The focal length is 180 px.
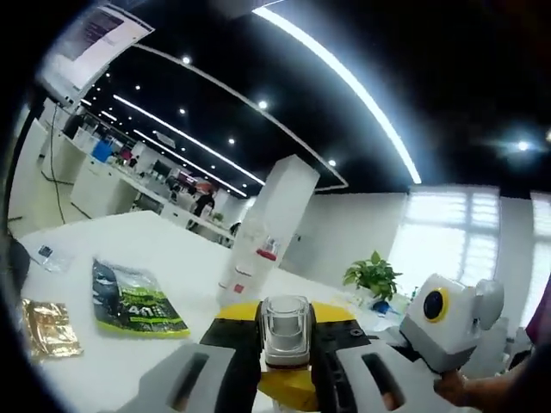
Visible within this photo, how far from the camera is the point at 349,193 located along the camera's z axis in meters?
3.410

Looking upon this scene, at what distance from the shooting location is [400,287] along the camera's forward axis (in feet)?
5.921

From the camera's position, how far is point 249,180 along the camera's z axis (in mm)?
5142

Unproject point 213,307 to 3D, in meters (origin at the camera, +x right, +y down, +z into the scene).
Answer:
(-0.117, 0.153, 0.266)

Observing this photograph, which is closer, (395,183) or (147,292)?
(147,292)

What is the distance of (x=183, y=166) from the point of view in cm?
480.4

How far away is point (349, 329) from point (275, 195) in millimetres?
2863

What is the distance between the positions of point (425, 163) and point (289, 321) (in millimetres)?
2760

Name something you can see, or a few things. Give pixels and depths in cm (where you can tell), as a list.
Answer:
- small clear packet [45, 255]
- potted green plant [370, 280]: 99.5 cm
- gold foil packet [48, 328]

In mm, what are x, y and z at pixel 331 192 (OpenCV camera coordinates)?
(1055, -542, 3825)

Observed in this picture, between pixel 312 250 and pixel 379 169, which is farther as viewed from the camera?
pixel 312 250

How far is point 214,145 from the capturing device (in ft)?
13.823

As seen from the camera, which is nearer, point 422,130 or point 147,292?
point 147,292

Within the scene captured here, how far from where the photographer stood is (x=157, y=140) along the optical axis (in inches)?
170.10

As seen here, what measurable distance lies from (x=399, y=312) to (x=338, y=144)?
241.0cm

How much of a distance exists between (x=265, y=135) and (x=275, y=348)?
350.6 centimetres

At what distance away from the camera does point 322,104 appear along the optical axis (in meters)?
1.993

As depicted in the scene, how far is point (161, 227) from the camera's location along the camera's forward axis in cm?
63.6
